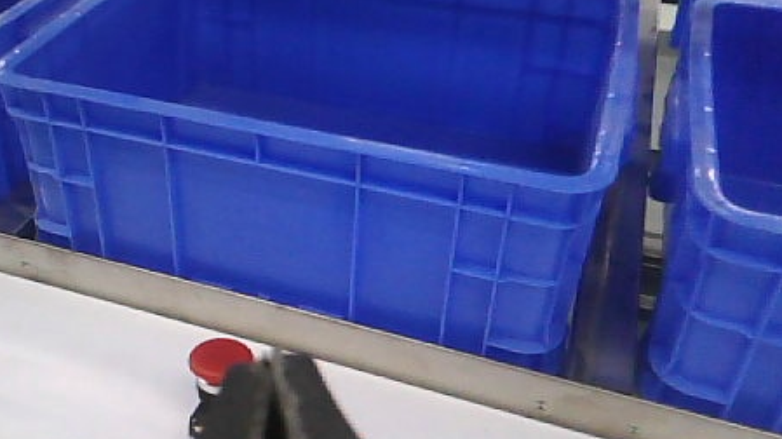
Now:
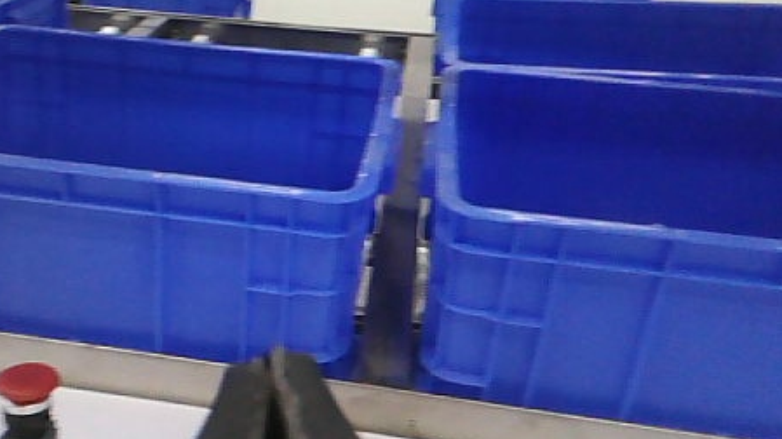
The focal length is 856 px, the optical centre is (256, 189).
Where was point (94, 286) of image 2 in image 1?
[286, 248]
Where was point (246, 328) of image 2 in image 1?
[448, 308]
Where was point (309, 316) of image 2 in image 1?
[521, 304]
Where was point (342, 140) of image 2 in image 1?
[560, 76]
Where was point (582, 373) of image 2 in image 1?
out of view
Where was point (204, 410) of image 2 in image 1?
[395, 384]
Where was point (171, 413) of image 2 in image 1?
[363, 383]
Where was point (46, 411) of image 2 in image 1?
hidden
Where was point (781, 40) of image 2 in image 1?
out of view
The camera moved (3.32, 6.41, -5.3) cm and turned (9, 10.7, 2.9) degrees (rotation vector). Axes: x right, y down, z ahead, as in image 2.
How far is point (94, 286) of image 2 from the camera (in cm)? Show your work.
Same point in image 1: (286, 248)
Lens distortion: small
Without the rotation = (286, 248) rotated by (-9, -10.7, -2.9) degrees = (130, 390)
Shift in y = 390 - 286 = 104 px
Pixels from centre = 390 - 189 = 201 px
Depth = (focal length · move down - pixels from centre · move ahead) / shift = (856 · 6.41 - 201 · (-5.3)) / 104 = (5486.96 - (-1065.3)) / 104 = 6552.26 / 104 = 63.0 cm
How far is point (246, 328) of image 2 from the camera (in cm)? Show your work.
Same point in image 1: (448, 308)
Lens distortion: small
Without the rotation = (448, 308) rotated by (-9, -10.7, -2.9) degrees = (298, 439)
Shift in y = 439 - 328 = 111 px
Pixels from centre = 439 - 189 = 250 px
Depth = (focal length · move down - pixels from centre · move ahead) / shift = (856 · 6.41 - 250 · (-5.3)) / 111 = (5486.96 - (-1325)) / 111 = 6811.96 / 111 = 61.4 cm
